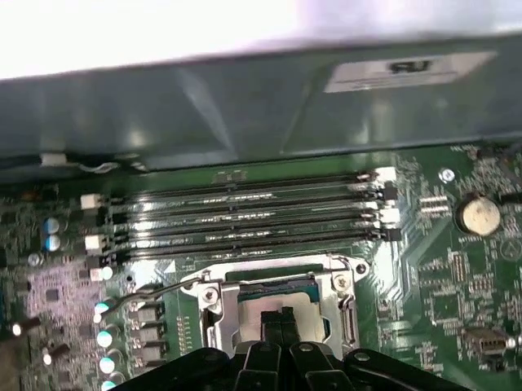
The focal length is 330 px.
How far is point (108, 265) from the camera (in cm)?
16.9
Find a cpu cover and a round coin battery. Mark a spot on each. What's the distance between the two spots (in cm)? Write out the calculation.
Cpu cover: at (342, 303), depth ≈ 17.1 cm
Round coin battery: at (477, 216), depth ≈ 17.1 cm
Gap in the image plane ≈ 8.6 cm
Depth gap = 17.1 − 17.1 = 0.0 cm
Total distance = √(gap in the image plane² + depth gap²) = √(8.6² + 0.0²) = 8.6 cm
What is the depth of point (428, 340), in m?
0.18
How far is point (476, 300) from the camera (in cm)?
17.7
